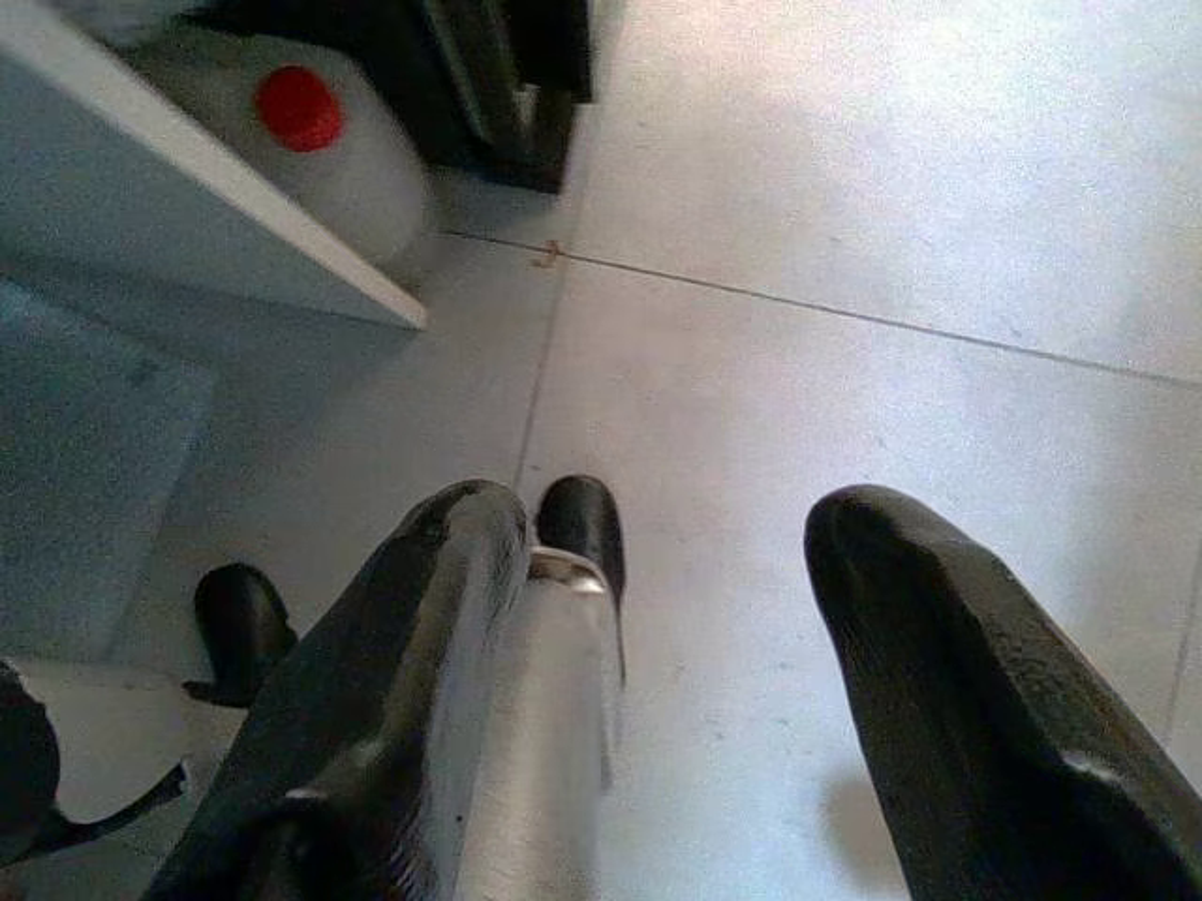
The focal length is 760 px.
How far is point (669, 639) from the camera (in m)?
0.628
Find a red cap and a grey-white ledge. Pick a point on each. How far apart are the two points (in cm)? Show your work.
Red cap: pixel (308, 143), depth ≈ 42.6 cm
Grey-white ledge: pixel (171, 186), depth ≈ 31.8 cm
Offset across the image ≈ 6.2 cm
Depth offset = 42.6 − 31.8 = 10.8 cm
Straight-line distance = √(offset across the image² + depth offset²) = √(6.2² + 10.8²) = 12.5 cm
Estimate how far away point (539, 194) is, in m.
0.639
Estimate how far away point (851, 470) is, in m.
0.632
